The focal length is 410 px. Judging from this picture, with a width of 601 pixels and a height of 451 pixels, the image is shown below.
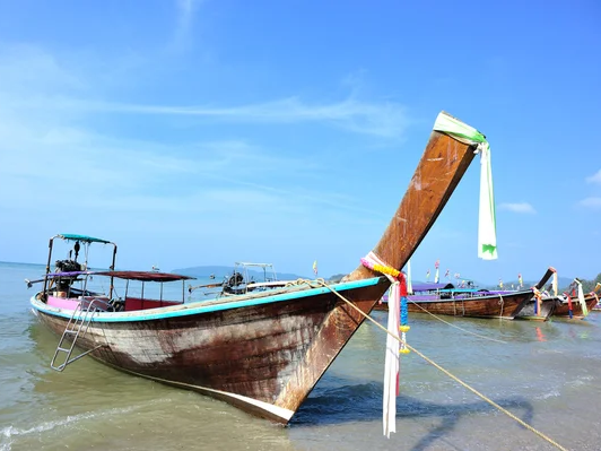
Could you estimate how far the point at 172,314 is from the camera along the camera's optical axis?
20.3ft

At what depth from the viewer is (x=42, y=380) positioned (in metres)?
8.47

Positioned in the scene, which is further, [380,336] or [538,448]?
[380,336]

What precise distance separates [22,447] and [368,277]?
5.08 metres

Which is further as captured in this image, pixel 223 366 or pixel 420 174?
pixel 223 366

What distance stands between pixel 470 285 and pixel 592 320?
327 inches

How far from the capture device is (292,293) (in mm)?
5226

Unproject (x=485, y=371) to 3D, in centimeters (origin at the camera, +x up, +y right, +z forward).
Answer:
(-380, 480, 1084)

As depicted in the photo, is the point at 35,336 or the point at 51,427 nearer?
the point at 51,427

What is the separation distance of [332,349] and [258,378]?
129 cm

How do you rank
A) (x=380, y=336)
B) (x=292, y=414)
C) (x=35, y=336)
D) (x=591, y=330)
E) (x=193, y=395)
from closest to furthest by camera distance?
1. (x=292, y=414)
2. (x=193, y=395)
3. (x=35, y=336)
4. (x=380, y=336)
5. (x=591, y=330)

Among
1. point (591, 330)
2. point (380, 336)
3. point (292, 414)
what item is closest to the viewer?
point (292, 414)

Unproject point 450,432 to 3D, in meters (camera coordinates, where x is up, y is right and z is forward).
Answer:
(-3.11, 2.24, 6.24)

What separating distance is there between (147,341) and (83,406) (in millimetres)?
1497

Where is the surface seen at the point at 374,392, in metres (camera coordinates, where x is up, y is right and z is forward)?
(-3.39, 1.49, 8.36)

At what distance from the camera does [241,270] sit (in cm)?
2421

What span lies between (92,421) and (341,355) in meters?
7.48

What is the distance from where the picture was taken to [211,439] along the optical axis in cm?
550

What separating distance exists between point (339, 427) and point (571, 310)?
90.2ft

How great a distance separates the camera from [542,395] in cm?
872

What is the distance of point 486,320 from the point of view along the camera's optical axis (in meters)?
23.9

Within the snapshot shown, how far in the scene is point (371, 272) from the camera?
5.19 meters

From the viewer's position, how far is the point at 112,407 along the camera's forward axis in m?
6.71
